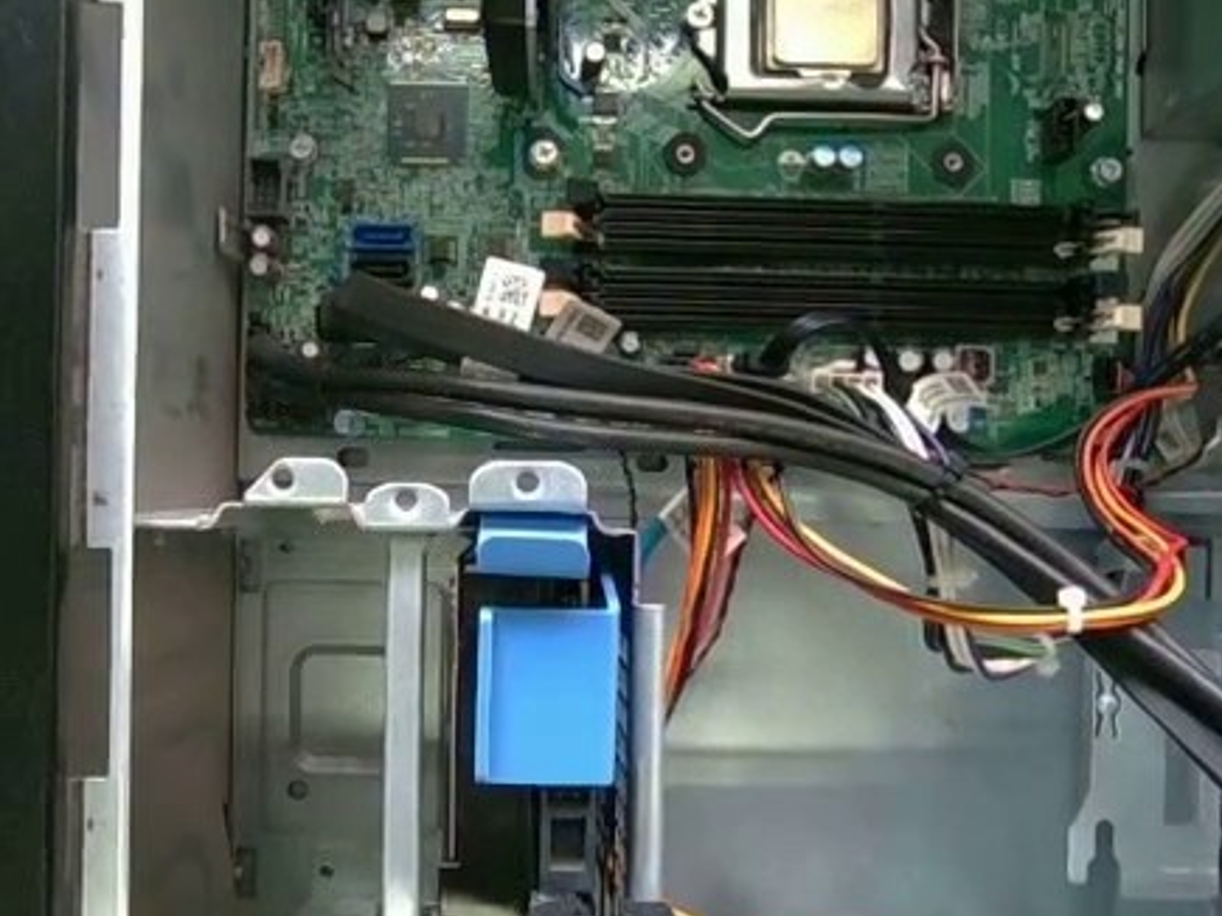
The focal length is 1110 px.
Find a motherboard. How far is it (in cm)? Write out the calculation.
Position in the image: (664, 88)
Edge pixels: (251, 115), (1127, 132)
Span in the image = sqrt((1127 - 251)**2 + (132 - 115)**2) = 876 px
Real span ~ 24.5 cm
Depth = focal length * real span / span in the image = 1110 * 24.5 / 876 = 31.0 cm
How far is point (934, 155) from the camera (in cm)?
30.7
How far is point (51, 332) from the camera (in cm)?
14.7
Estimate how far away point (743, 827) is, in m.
0.320
